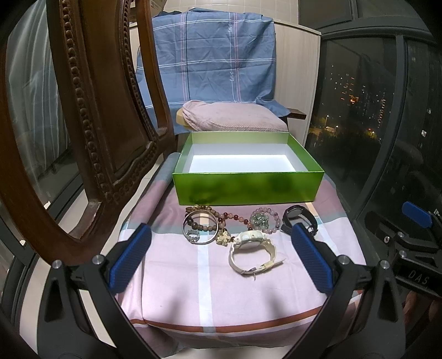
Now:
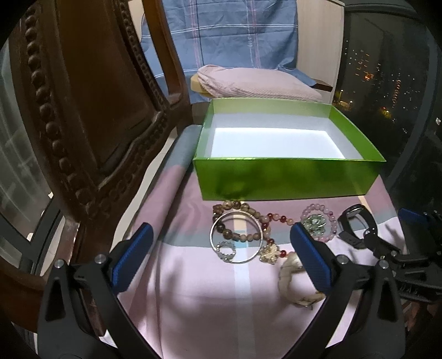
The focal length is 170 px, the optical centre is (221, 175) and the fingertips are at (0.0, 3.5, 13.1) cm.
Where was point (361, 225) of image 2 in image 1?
[305, 224]
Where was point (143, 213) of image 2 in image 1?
[138, 208]
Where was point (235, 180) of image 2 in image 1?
[204, 191]
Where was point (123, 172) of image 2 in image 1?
[127, 178]
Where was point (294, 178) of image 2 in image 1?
[250, 190]
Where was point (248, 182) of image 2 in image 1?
[213, 192]
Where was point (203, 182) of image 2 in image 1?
[180, 192]
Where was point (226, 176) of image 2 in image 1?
[198, 189]
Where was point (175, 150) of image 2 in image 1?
[161, 170]
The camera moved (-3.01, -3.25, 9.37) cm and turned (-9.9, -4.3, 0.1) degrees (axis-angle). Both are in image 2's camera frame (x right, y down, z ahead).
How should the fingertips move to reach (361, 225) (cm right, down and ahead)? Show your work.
Same point in image 1: (305, 224)
Lens distortion: too large to triangulate
Depth: about 17.4 cm
Right of the camera: about 20.1 cm
Down from the camera: about 7.2 cm
From the fingertips = (right, down, depth) - fingertips = (20.1, 7.2, 17.4) - (0.0, 3.5, 13.1) = (20.1, 3.7, 4.3) cm
Between the fingers? no
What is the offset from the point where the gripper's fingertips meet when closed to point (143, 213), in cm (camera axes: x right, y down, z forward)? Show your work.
Same point in image 1: (138, 208)
Lens distortion: noticeable, but triangulation still works here
Corrected for the turn = (138, 208) rotated by (9.9, 4.3, -0.1) degrees = (155, 178)
Parallax in y = 178 - 213 = -35 px
Pixels from centre = 178 - 175 = 3 px
Depth = (focal length * move down - pixels from centre * move ahead) / parallax = (170 * (-3.25) - 3 * 9.37) / (-35) = (-552.5 - 28.11) / (-35) = -580.61 / (-35) = 16.6 cm
Right of the camera: about -8.4 cm
Down from the camera: about 4.1 cm
From the fingertips = (right, down, depth) - fingertips = (-8.4, 4.1, 16.6) - (0.0, 3.5, 13.1) = (-8.4, 0.6, 3.5) cm
Between the fingers? no
